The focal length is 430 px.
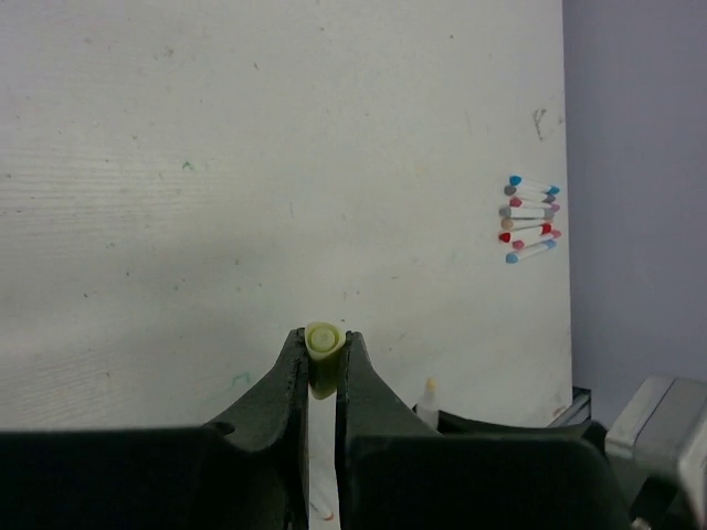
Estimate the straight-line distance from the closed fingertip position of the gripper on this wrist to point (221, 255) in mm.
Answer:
165

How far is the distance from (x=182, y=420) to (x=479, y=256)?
35.4 cm

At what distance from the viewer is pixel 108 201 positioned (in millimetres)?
240

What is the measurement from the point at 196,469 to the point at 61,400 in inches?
9.56

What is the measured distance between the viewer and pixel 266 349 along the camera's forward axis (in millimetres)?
313

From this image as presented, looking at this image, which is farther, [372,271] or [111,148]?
[372,271]

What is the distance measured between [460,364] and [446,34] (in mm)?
352

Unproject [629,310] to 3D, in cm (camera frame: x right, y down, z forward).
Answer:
(41.6, 6.6, 66.1)

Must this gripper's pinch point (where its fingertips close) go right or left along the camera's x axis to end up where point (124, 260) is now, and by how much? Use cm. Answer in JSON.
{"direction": "left", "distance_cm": 12.8}

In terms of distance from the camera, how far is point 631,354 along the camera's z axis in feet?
2.194

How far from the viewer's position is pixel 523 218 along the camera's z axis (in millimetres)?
552

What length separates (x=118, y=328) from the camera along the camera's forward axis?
0.806 ft

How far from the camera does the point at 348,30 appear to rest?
35.3 cm

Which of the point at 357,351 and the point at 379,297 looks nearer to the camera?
the point at 357,351

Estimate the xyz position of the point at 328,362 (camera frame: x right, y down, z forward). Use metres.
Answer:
(-0.009, 0.028, 0.126)

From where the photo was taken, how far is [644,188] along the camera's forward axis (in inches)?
24.49

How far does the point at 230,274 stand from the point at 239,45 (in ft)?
0.509

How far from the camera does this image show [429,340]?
0.439 m

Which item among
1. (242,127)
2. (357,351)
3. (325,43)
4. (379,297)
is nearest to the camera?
(357,351)

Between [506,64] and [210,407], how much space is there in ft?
1.655

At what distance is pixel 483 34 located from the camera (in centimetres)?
48.9

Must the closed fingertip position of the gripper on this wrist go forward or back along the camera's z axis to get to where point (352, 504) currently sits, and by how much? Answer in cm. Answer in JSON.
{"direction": "back", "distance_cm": 10.2}

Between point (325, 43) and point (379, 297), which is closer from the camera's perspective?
point (325, 43)

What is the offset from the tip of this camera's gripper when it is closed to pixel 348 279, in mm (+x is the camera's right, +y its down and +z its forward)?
(-2, -15, 215)

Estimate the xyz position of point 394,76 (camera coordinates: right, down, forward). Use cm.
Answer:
(3.2, -17.6, 39.3)

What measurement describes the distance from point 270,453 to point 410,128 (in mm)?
385

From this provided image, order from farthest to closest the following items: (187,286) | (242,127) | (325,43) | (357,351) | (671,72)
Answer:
1. (671,72)
2. (325,43)
3. (242,127)
4. (187,286)
5. (357,351)
